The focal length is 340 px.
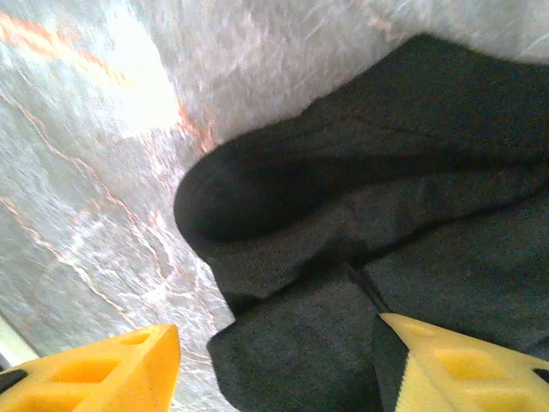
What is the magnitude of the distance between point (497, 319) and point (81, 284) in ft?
0.516

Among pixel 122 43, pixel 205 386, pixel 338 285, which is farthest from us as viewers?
pixel 205 386

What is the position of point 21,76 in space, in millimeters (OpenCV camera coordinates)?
(-70, -37, 94)

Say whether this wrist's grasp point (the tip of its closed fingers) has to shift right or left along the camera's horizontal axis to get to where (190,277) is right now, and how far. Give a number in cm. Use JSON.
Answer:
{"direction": "left", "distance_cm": 3.2}

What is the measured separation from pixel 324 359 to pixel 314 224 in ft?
0.173

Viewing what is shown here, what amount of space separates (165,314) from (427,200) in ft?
0.365

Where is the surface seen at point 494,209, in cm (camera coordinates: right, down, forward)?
(6.8, 0.1, 10.2)

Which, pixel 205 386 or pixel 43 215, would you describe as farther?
pixel 205 386

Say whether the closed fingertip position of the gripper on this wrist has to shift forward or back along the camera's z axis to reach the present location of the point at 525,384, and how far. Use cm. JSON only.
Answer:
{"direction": "back", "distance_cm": 3.5}

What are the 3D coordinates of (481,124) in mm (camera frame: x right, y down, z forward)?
(57, -22, 90)

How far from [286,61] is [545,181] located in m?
0.082

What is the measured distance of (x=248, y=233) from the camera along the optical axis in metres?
0.107

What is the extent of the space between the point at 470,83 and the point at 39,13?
0.367 ft

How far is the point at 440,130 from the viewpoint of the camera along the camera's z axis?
0.091 m

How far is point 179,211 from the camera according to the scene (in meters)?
0.108

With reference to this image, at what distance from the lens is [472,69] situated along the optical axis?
0.084 metres

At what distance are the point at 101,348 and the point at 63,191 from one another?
6.2cm

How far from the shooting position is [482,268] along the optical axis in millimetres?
106

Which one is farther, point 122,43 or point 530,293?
point 530,293

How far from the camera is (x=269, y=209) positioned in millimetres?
104

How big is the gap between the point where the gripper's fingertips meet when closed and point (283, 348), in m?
0.029

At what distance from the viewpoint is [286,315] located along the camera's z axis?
0.113 m

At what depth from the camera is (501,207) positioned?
0.332 ft

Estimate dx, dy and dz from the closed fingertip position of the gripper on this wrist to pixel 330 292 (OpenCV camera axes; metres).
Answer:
(0.018, -0.007, 0.015)

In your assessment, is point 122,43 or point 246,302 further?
point 246,302

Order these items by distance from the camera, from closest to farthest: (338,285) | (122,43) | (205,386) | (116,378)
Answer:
(116,378) → (122,43) → (338,285) → (205,386)

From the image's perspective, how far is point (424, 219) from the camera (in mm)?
104
